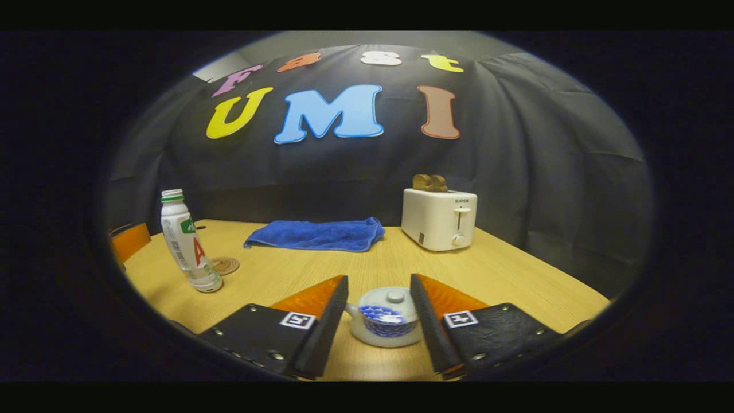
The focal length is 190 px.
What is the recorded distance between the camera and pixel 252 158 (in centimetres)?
59.1

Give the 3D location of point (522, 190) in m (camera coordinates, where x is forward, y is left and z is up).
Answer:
(0.488, -0.562, 0.085)

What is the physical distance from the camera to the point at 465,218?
36.1 cm

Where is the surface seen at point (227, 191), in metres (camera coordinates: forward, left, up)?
(0.582, 0.568, 0.092)

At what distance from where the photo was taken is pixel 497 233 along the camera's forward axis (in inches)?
21.64

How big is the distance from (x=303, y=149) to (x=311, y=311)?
623 millimetres

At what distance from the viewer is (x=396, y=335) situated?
0.377 ft

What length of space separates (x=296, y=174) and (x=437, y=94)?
66.2 centimetres

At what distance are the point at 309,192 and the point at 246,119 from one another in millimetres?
500

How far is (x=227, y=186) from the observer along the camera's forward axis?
0.582 m

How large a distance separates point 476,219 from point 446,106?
516 millimetres

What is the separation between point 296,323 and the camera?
65mm

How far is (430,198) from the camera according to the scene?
0.374m

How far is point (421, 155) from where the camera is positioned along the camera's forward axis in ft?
1.958

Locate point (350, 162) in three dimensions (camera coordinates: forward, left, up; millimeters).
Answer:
(588, 58, 183)

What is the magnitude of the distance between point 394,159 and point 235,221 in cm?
66.8

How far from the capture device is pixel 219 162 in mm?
567

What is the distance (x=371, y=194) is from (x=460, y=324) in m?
0.556
